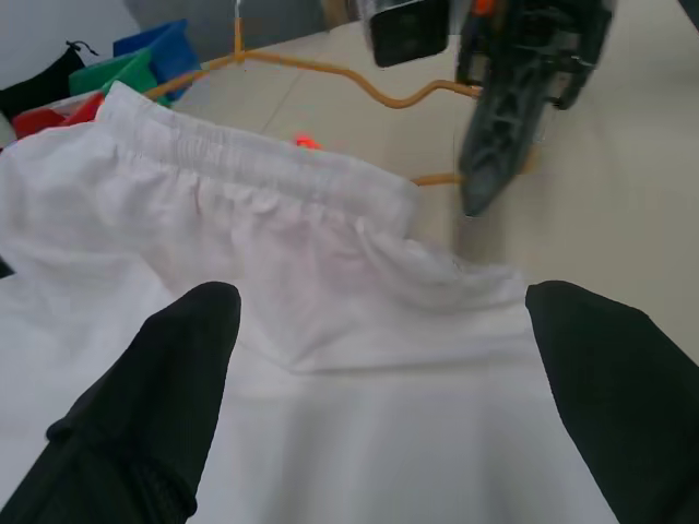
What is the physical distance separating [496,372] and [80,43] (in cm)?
82.0

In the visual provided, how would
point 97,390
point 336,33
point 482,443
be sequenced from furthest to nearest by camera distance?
point 336,33
point 482,443
point 97,390

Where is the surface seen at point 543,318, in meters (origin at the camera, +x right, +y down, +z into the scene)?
(0.042, 0.012, 0.094)

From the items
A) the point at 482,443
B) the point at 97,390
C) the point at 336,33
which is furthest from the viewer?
the point at 336,33

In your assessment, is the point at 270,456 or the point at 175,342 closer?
the point at 175,342

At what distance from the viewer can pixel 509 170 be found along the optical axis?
0.173 m

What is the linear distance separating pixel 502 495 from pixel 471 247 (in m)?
0.133

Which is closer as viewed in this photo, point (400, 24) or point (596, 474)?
point (596, 474)

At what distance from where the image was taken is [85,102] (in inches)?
19.10

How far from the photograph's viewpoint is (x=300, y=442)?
19.4 centimetres

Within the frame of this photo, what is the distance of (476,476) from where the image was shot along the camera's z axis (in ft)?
0.545

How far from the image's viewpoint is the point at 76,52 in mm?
674

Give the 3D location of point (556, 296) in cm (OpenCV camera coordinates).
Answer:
(4.3, 0.7, 9.0)

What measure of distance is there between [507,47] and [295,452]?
7.69 inches

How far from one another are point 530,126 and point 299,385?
0.156 m

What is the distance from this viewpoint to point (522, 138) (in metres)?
0.172

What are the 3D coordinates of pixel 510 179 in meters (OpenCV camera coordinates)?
(0.065, -0.035, 0.175)

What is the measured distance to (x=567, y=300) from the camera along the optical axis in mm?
86

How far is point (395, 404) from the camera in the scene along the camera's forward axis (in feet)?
0.639

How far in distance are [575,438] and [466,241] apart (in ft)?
0.592

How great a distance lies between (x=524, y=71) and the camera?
6.78 inches

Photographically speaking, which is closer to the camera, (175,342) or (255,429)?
(175,342)

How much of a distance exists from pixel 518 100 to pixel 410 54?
0.210 ft
